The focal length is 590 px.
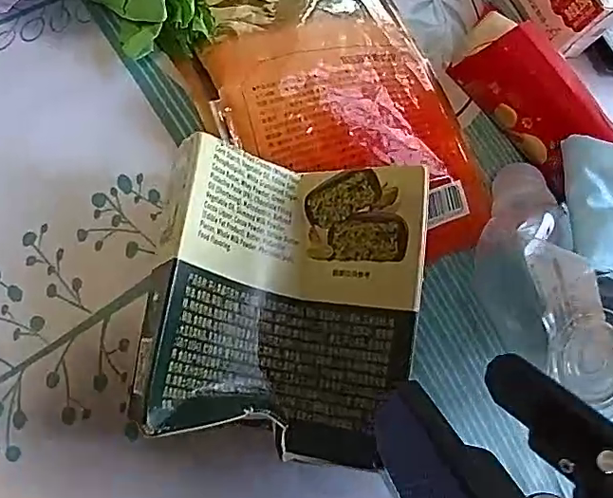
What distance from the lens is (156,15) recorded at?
0.675ft

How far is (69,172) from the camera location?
19.8 cm

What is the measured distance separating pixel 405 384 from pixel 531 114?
0.18 metres

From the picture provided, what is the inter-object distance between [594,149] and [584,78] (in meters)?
0.15

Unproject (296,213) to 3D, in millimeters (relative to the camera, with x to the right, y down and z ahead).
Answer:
(-3, -12, 194)

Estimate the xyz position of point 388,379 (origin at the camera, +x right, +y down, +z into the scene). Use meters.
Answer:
(0.025, 0.039, 0.171)

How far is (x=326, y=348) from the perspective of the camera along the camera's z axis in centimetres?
18.1

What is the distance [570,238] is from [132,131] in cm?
17.1

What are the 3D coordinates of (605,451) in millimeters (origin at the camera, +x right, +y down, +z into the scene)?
(83, 53, 135)

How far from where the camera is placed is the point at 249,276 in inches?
6.92

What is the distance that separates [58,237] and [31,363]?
0.150 ft

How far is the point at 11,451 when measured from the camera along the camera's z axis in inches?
6.40

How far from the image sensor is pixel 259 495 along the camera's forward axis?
18.8 cm

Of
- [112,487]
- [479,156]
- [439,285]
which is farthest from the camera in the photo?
[479,156]

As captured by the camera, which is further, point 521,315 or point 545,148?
point 545,148

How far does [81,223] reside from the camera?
19.4cm

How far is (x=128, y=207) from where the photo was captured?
0.20 m

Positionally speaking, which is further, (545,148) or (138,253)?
(545,148)

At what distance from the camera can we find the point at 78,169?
20.0cm

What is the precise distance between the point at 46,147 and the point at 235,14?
9.3cm

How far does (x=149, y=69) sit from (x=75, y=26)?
39 millimetres

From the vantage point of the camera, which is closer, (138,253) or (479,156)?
(138,253)

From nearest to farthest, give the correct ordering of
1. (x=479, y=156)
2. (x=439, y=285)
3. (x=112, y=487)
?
(x=112, y=487) < (x=439, y=285) < (x=479, y=156)
